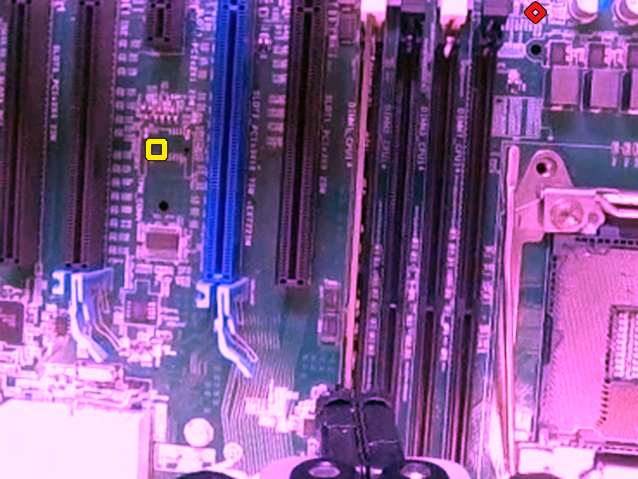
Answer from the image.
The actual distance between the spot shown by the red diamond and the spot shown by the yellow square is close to 113 mm.
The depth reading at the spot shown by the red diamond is 187 mm.
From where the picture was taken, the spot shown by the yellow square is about 197 mm away.
